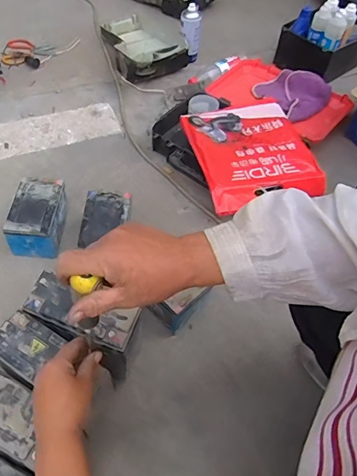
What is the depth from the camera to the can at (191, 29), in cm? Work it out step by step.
Edges: (189, 3), (195, 60)
True span across the line of sight ≈ 18.5 cm
Apparent span = sqrt((195 - 189)^2 + (60 - 3)^2) = 57 px
Focal length ≈ 410 px
Distance = focal length * true span / apparent span = 410 * 18.5 / 57 = 133.1 cm
